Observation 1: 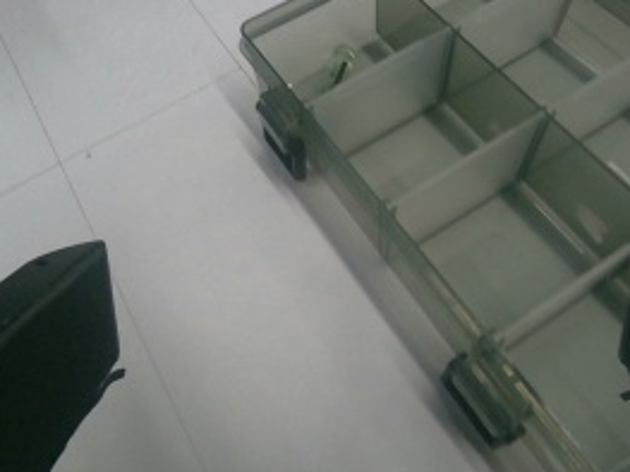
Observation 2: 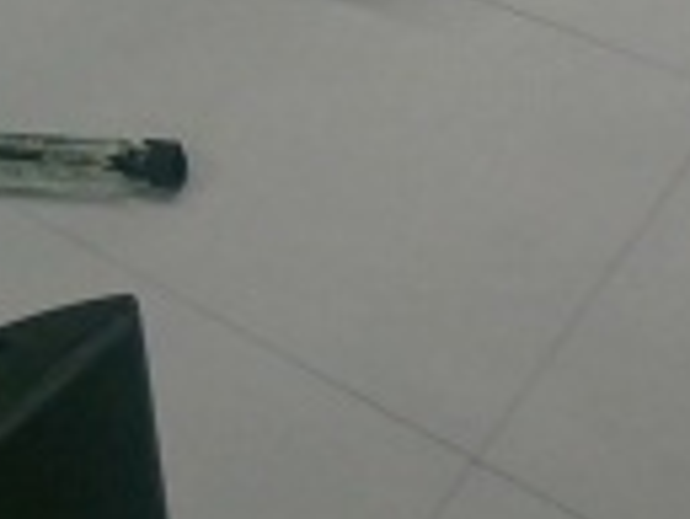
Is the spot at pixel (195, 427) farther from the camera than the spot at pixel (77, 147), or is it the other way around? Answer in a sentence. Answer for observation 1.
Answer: Of the spot at pixel (195, 427) and the spot at pixel (77, 147), the more remote from the camera is the spot at pixel (77, 147).
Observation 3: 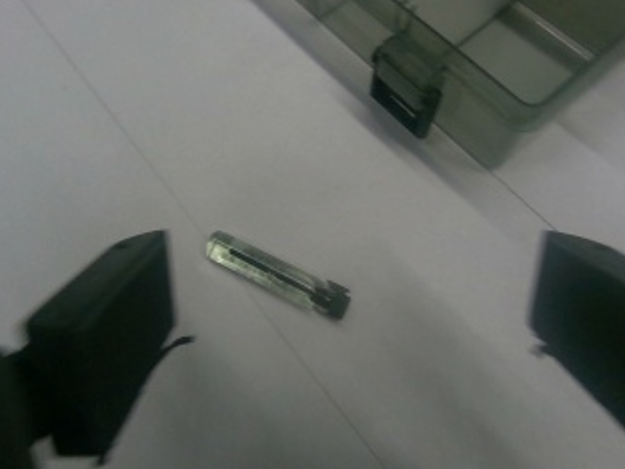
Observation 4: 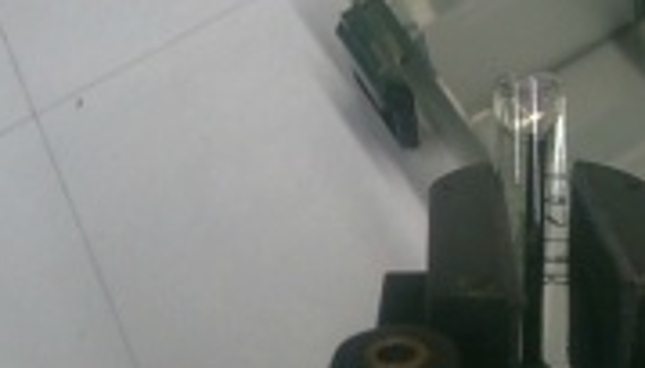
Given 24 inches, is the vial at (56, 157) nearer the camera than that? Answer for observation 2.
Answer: yes
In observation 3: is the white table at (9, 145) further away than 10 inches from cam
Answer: no
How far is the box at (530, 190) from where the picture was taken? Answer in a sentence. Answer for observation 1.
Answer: The box at (530, 190) is at a depth of 7.8 inches.
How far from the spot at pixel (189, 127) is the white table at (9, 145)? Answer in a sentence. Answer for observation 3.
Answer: The distance separating the white table at (9, 145) and the spot at pixel (189, 127) is roughly 3.0 inches.
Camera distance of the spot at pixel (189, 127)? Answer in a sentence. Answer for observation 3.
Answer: The camera is separated from the spot at pixel (189, 127) by 6.8 inches.
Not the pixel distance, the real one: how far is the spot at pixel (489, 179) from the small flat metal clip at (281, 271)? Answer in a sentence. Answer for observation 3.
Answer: In the real scene, the spot at pixel (489, 179) and the small flat metal clip at (281, 271) are separated by 3.2 inches, point to point.
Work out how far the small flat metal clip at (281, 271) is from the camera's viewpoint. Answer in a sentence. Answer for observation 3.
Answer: From the lens, the small flat metal clip at (281, 271) is about 5.9 inches away.
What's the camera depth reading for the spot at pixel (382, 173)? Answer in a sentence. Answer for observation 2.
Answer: The depth of the spot at pixel (382, 173) is 9.3 inches.
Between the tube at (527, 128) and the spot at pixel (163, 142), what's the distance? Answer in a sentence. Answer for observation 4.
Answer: Measured in 3D, the distance from the tube at (527, 128) to the spot at pixel (163, 142) is 5.7 inches.
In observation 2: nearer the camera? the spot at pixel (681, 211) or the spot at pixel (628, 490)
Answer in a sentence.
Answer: For the spot at pixel (681, 211) versus the spot at pixel (628, 490), closer to the camera is the spot at pixel (628, 490).
